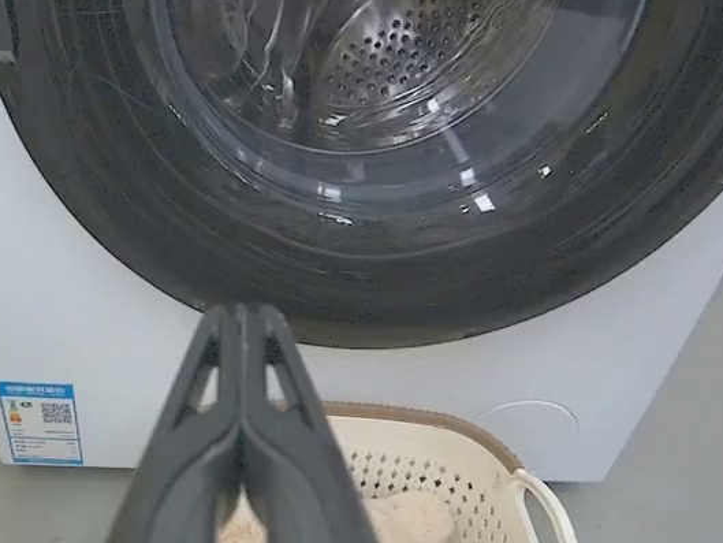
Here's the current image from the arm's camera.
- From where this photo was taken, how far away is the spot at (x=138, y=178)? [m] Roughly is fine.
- 0.43 metres
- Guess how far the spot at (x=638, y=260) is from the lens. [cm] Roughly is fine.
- 51 centimetres
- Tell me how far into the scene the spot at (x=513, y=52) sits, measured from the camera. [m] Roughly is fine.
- 0.49 metres
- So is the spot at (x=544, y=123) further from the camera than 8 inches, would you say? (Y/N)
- Y
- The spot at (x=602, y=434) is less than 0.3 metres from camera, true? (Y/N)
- N
